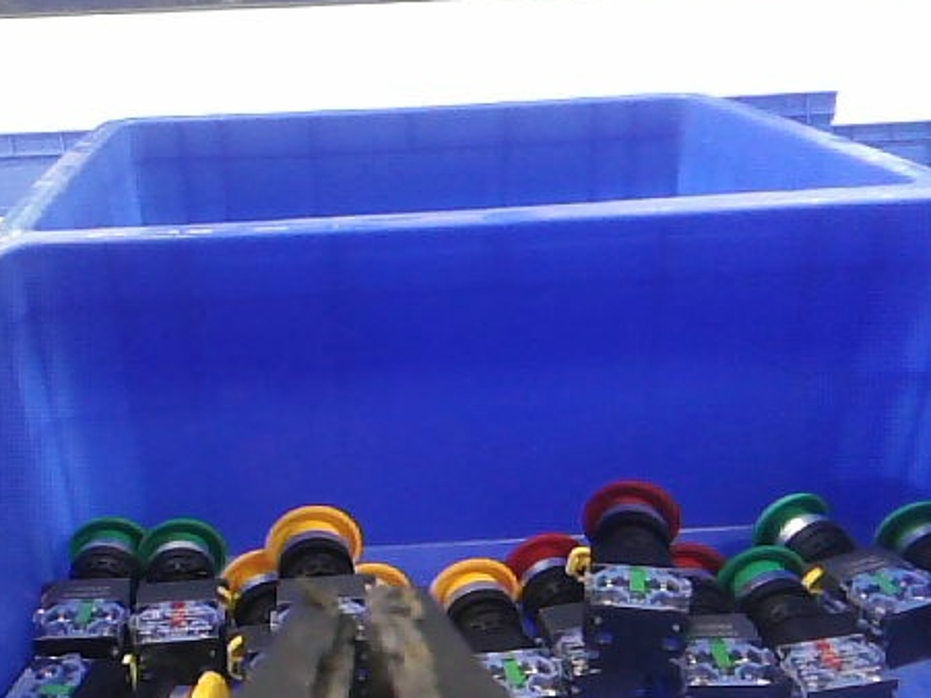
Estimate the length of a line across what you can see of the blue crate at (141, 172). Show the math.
Physical span ≈ 42.6 cm
Edge pixels: (42, 178), (831, 141)
Apparent span = √((831 − 42)² + (178 − 141)²) = 790 px
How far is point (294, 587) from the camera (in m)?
0.370
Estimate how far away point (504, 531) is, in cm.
48.6
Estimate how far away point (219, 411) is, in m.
0.451
